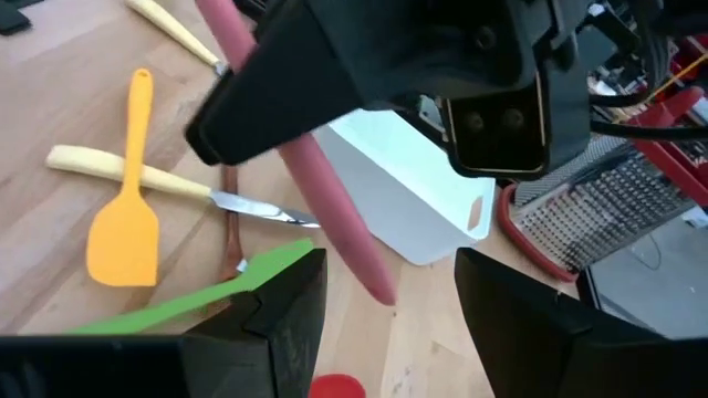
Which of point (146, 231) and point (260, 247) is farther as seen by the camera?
point (260, 247)

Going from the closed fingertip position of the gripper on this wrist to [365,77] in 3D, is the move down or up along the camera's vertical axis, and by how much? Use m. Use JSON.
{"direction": "up", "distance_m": 0.049}

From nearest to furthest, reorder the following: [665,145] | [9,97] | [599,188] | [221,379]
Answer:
1. [221,379]
2. [9,97]
3. [665,145]
4. [599,188]

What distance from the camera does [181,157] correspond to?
1.029 ft

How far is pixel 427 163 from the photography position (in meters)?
0.43

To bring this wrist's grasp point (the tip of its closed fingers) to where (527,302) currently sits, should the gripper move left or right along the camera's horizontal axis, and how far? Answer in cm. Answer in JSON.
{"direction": "right", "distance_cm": 2.3}

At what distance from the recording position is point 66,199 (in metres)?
0.25

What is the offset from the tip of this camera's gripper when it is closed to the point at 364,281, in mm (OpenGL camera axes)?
(-8, -7, -5)

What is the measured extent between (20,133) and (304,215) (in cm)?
22.0

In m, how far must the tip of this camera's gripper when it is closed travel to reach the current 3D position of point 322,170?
0.04

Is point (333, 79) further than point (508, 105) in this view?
No

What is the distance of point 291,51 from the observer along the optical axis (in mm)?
78

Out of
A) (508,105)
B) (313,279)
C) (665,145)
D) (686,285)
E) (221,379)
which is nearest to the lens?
(221,379)

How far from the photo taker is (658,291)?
282.8 cm

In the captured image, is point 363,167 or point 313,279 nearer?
point 313,279

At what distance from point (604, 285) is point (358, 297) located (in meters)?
2.76

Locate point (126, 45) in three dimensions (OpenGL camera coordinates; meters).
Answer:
(-0.227, 0.155, -0.352)

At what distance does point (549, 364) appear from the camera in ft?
0.21

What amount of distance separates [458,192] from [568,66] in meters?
0.29

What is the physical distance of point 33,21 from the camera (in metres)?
0.31

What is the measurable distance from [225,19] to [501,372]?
0.335 feet

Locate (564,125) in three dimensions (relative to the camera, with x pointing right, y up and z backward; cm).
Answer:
(8.0, 2.9, -13.6)

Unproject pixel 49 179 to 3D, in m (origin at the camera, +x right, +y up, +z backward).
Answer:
(-0.215, 0.016, -0.249)

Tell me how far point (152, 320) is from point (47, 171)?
0.14m

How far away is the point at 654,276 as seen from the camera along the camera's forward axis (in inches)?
115.75

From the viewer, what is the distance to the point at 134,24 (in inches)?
14.73

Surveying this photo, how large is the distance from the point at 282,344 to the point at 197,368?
1.12 inches
